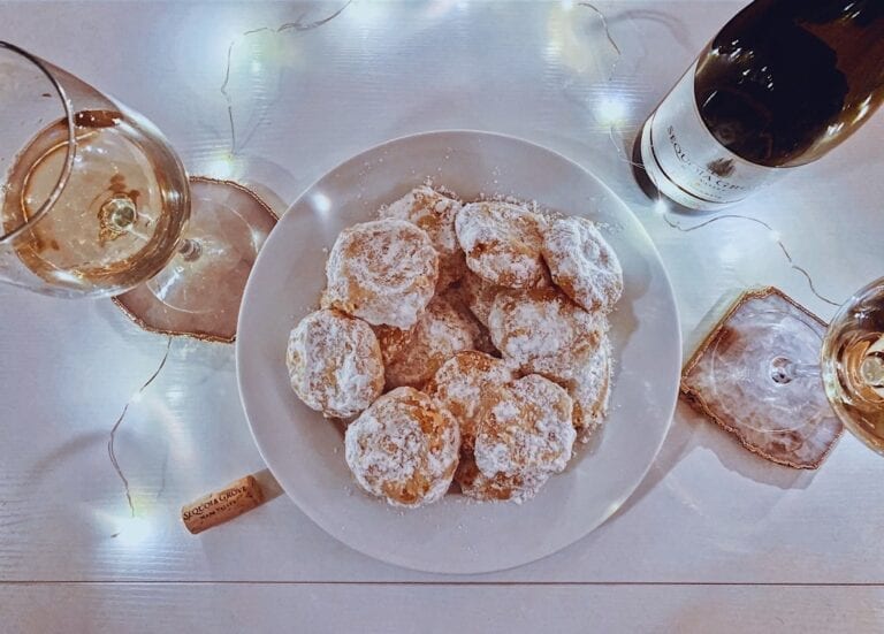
(1) length the wine cork located at (222, 505) please
Solution: Around 1.8 inches, longest side.
(2) Which is more close to camera, the powdered sugar cookie located at (524, 429) or the gold-rimmed coaster located at (767, 379)?
Solution: That would be the powdered sugar cookie.
(3) Set the gripper width for the pile of cookies located at (459, 346): how wide is it?
Solution: I'd say 6.1 inches.
(4) How broad is the powdered sugar cookie located at (524, 429)?
Solution: Around 2.2 inches across.
